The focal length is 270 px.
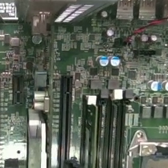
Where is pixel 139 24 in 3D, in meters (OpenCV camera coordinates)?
(0.045, -0.050, 0.242)

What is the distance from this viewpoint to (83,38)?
23.5 centimetres

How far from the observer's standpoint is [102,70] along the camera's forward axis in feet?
0.79

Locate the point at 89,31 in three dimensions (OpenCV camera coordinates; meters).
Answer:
(0.004, -0.044, 0.236)

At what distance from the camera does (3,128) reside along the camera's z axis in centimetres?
22.9

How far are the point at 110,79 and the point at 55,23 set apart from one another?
0.217ft

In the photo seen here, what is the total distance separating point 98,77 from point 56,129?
57 millimetres

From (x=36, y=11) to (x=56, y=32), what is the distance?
0.240 feet

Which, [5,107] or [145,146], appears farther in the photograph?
[145,146]

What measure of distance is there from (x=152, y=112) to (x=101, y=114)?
44 millimetres

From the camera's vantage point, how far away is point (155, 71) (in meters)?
0.25

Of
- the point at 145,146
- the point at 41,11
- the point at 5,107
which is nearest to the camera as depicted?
the point at 41,11

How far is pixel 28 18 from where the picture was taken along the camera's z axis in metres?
0.20

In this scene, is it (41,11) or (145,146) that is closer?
(41,11)

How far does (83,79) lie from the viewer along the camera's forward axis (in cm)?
23.9

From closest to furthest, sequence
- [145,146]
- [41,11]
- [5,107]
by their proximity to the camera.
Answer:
[41,11] < [5,107] < [145,146]

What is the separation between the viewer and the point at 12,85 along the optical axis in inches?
8.86

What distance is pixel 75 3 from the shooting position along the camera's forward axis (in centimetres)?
13.3

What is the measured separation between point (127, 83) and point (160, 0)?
71 millimetres

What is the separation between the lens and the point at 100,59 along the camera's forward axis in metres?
0.23

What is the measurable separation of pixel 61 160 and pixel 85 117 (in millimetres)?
43

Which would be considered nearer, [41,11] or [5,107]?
[41,11]

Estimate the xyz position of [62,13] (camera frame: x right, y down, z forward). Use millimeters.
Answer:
(-13, -43, 169)
